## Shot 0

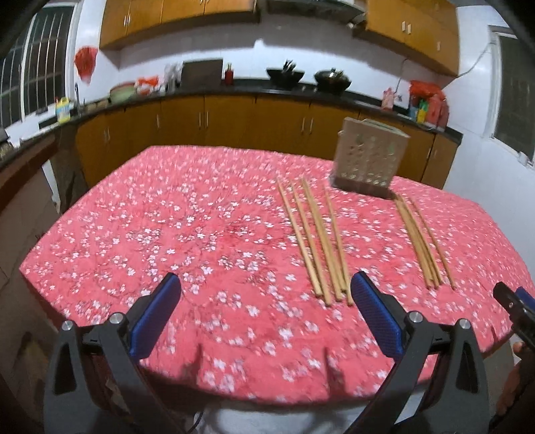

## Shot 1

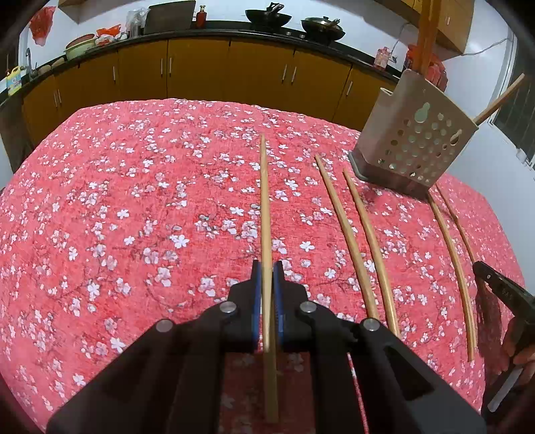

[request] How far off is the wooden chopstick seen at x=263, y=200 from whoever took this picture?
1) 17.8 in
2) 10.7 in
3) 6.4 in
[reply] 3
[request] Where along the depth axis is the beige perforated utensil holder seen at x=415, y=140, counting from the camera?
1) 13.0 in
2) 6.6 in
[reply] 2
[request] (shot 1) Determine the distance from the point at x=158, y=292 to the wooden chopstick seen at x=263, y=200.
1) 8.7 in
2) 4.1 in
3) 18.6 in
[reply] 2
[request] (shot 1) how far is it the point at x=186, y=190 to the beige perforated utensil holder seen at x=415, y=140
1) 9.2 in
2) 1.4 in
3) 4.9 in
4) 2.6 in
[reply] 1
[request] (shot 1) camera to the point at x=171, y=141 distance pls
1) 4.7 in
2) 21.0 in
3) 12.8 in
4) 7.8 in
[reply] 4
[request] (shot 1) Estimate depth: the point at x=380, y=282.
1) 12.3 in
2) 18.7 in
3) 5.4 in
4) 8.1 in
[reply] 3
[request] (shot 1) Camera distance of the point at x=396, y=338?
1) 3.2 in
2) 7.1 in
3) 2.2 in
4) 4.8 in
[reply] 3
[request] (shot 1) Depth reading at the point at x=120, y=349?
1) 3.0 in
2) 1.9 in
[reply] 1
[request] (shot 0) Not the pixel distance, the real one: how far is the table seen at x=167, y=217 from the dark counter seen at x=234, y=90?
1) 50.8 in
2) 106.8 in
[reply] 1
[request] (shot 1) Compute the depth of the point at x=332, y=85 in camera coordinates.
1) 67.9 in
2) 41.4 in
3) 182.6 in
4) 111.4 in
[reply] 2
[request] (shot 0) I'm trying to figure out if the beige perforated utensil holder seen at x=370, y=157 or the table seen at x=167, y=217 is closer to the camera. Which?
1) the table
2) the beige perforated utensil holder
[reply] 1
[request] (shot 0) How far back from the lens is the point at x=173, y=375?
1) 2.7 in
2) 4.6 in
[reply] 2
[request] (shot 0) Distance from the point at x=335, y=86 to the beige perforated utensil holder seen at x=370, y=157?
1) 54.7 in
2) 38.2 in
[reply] 1
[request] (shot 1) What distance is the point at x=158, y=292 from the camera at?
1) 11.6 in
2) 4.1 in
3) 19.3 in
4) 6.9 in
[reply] 2
